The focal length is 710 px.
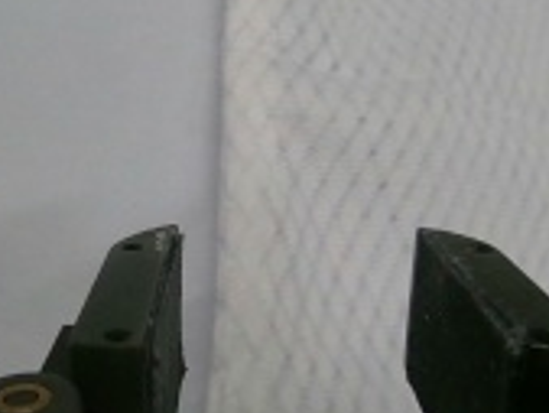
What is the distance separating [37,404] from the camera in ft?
0.220

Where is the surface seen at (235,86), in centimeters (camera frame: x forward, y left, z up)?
(16.2, 0.9, 2.7)

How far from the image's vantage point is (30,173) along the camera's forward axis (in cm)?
13.4

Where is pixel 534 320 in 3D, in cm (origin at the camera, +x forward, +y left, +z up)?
(7.9, -2.8, -1.3)

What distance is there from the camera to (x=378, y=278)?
15.5 cm

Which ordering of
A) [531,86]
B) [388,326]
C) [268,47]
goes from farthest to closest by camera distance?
[531,86]
[268,47]
[388,326]

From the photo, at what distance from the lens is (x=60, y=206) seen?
134 millimetres

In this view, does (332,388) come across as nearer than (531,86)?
Yes

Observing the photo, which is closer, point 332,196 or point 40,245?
point 40,245

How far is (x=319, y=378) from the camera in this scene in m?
0.140

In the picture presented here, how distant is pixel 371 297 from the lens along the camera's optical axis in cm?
15.2

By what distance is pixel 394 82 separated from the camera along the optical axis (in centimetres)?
18.1

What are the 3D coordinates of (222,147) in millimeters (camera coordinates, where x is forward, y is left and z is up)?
(154, 11, 12)

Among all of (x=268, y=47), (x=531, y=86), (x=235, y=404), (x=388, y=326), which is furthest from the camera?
(x=531, y=86)

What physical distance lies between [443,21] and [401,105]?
0.034 metres

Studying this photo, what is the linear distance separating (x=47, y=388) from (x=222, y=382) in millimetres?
60

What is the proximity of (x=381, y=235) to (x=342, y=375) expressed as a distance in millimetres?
35

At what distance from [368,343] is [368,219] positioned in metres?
0.030

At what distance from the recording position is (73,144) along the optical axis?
0.140 m

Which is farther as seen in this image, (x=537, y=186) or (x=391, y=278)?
(x=537, y=186)

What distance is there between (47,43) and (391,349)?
3.77 inches

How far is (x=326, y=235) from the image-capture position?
155 millimetres

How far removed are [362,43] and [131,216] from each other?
0.260 feet
